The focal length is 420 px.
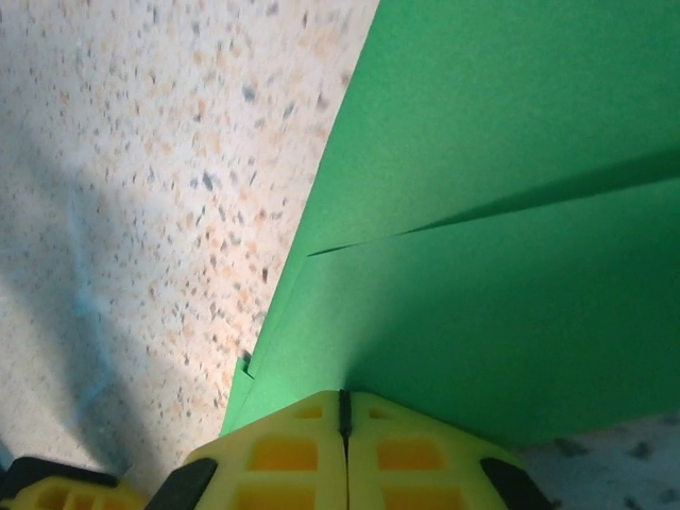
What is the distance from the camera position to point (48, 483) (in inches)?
6.29

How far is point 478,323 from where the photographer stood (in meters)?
0.068

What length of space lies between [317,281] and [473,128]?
4.3cm

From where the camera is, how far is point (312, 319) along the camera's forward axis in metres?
0.092

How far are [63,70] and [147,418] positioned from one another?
13.1cm

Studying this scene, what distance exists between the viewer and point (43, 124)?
0.530 feet

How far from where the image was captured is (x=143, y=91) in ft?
0.383

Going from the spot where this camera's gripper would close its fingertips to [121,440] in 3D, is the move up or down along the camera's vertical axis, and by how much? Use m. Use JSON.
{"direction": "down", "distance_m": 0.046}

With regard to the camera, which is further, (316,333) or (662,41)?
(316,333)

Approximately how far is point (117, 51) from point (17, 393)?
0.259 m

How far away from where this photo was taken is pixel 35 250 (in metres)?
0.196

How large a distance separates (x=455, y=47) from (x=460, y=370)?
53mm

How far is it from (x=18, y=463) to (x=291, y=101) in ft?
0.578

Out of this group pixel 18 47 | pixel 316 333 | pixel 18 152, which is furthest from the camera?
pixel 18 152

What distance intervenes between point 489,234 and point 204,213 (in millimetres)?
77

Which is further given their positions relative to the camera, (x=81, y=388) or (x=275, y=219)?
(x=81, y=388)

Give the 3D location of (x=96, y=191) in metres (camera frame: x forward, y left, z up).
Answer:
(0.146, 0.087, 0.024)

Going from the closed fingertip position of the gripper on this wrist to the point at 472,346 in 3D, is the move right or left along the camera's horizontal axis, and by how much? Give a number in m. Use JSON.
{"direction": "right", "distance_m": 0.021}

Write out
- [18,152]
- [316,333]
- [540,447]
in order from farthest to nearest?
[18,152] > [316,333] > [540,447]

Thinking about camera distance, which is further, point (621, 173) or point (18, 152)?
point (18, 152)

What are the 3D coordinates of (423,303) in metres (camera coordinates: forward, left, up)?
(0.073, -0.014, -0.008)

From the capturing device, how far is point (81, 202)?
15.6 centimetres

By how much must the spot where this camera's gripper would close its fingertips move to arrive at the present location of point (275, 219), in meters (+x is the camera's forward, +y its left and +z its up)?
(0.004, 0.017, 0.044)

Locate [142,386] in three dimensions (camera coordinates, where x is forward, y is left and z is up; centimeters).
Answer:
(15.8, 7.6, -4.8)

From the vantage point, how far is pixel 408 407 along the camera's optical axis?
0.082 metres

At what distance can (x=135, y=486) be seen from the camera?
185mm

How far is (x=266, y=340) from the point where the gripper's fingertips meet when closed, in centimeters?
2.9
